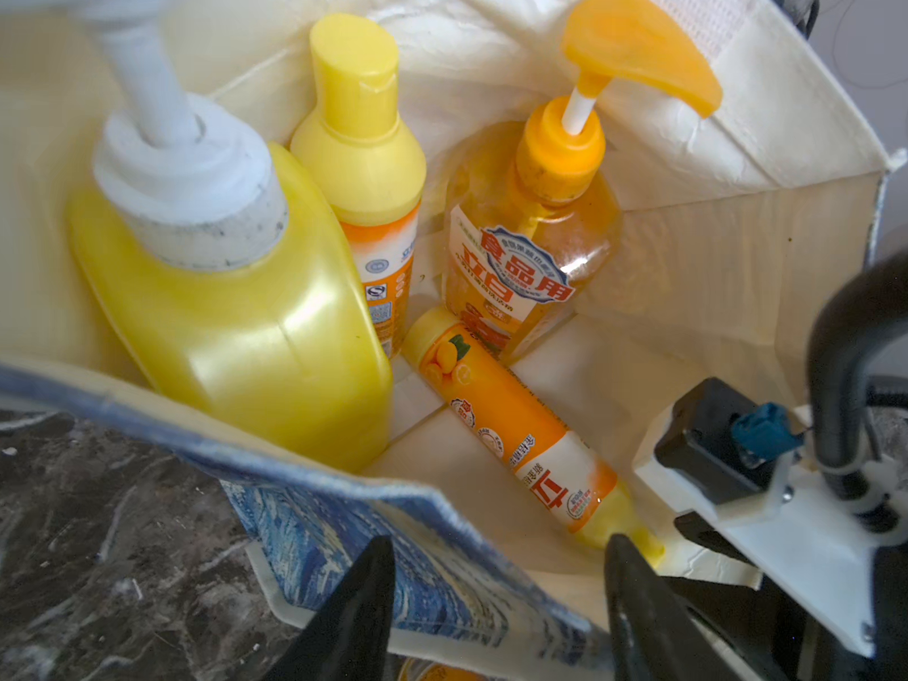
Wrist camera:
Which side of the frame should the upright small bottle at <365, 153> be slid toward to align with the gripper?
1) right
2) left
1)
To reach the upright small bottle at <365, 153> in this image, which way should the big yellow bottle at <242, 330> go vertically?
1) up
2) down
1)
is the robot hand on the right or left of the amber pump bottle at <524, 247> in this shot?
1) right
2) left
2)
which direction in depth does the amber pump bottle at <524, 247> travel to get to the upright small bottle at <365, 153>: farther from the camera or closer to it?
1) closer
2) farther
1)
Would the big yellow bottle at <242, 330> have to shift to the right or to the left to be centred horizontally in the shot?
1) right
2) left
1)
